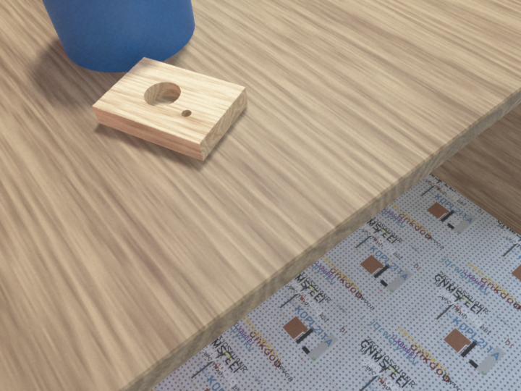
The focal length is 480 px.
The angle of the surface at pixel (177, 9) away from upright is 0 degrees.
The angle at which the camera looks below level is 52 degrees.
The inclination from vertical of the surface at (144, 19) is 0 degrees.
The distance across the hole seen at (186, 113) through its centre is 1.0 cm.
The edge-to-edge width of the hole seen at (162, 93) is 3.7 cm.
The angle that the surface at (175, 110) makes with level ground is 0 degrees.
